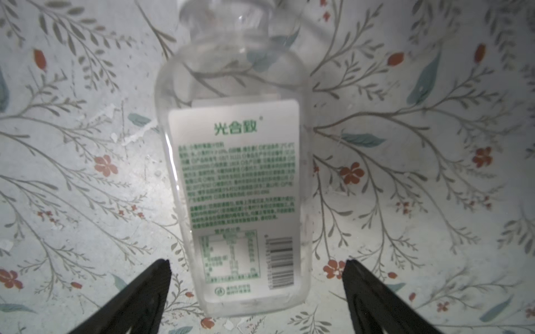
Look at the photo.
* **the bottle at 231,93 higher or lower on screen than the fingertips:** higher
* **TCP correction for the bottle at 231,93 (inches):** 0.7 left / 2.9 up
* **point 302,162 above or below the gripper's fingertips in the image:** above
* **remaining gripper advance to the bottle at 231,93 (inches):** 2.1
